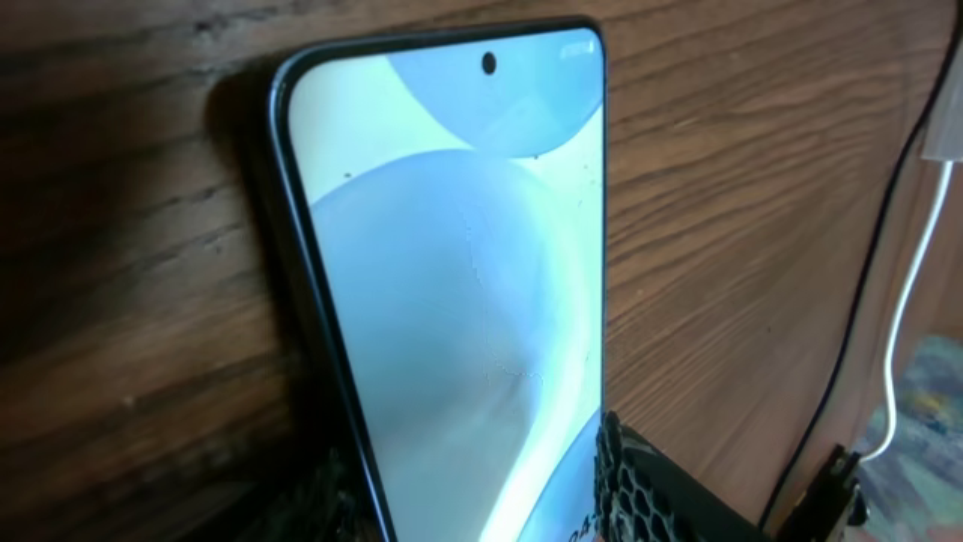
**teleop check: sideways distance from claw to the phone seen at (437, 128)?**
0.6 centimetres to the left

**How much higher or lower than the tool line is the phone seen at (437, 128), as seen by the wrist camera?**
5.9 centimetres up

**How far ahead, along the approach direction, is the phone seen at (437, 128) from the gripper fingers?**
0.5 centimetres

